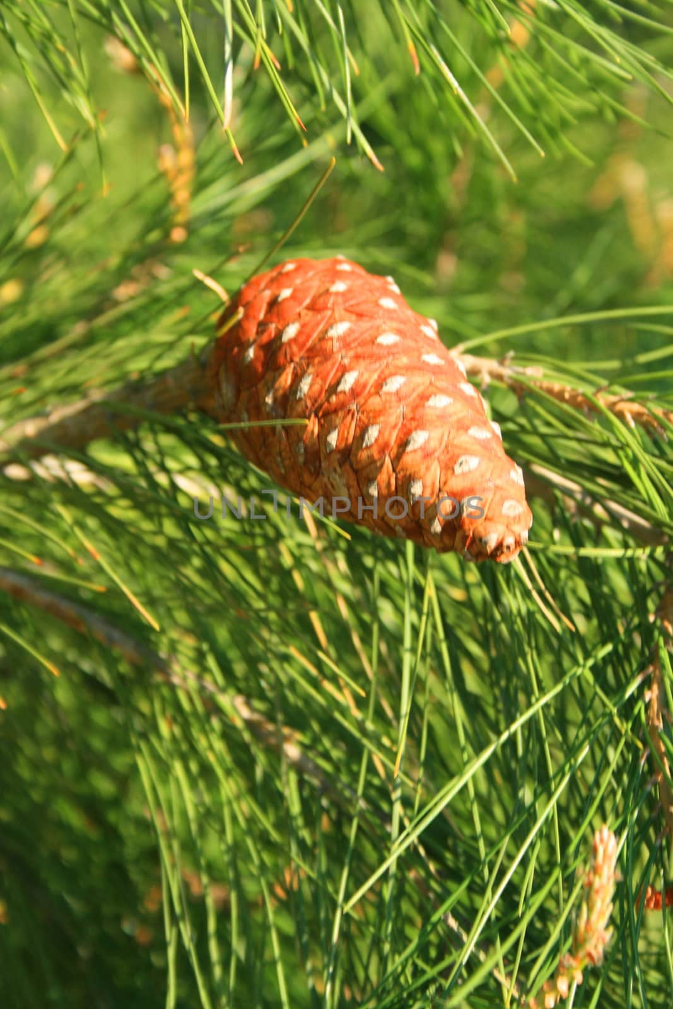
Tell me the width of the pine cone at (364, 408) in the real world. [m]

Roughly 0.049 meters.

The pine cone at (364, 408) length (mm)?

Roughly 85 millimeters.

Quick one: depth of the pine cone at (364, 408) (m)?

Roughly 0.306 meters.

